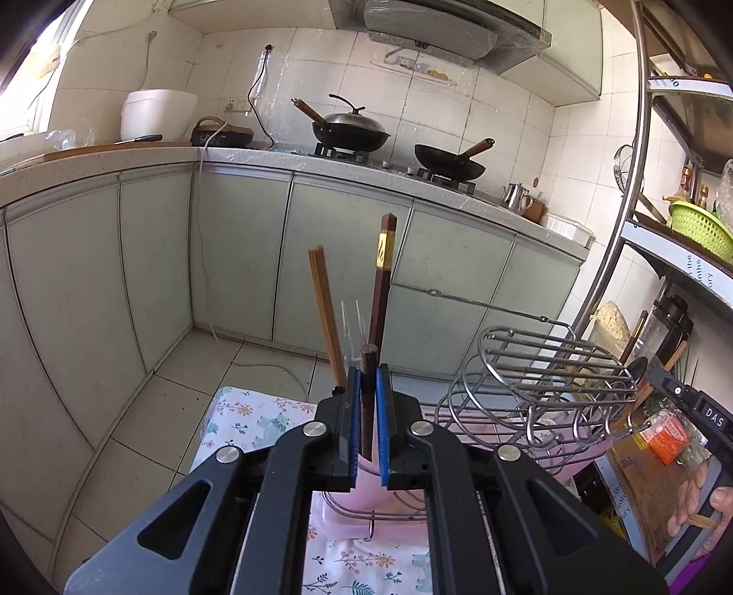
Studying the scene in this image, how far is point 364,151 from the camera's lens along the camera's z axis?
1046 millimetres

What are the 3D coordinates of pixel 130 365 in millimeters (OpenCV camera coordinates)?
(-735, 200, 632)

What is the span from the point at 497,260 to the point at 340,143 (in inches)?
29.16

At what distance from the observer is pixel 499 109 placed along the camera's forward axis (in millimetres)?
1115

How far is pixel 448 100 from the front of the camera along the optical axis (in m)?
1.12

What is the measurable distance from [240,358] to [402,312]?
66.6cm

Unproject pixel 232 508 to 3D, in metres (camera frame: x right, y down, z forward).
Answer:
(-0.034, 0.053, 0.051)

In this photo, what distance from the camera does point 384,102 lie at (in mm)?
1137

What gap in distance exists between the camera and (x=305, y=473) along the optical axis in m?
0.06

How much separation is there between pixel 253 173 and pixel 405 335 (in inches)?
31.70

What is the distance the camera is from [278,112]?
114.5 centimetres

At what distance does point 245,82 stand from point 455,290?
146.6 cm

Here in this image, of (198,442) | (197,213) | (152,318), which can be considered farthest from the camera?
(197,213)

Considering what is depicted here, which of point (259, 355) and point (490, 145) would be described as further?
point (259, 355)

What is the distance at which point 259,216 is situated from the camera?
2.823 ft

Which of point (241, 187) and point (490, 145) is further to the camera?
point (241, 187)

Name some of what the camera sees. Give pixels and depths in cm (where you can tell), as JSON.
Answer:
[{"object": "pink cup", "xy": [355, 487]}, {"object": "wire rack", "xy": [549, 380]}, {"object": "light wooden chopstick", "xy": [323, 316]}, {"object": "clear fork", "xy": [360, 321]}, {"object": "dark brown chopstick", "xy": [367, 361], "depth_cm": 12.2}, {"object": "floral cloth", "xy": [237, 417], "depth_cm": 30.2}]

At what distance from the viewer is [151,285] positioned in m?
0.71
